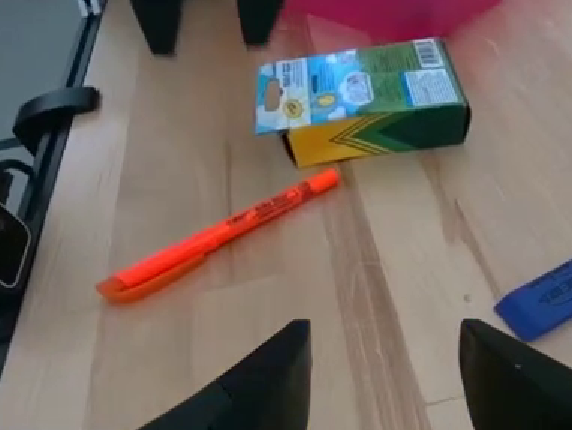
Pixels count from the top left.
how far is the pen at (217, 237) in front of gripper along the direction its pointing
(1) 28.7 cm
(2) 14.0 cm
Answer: (2)
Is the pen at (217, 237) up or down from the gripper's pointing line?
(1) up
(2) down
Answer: (2)
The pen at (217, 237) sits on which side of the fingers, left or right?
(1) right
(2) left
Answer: (2)
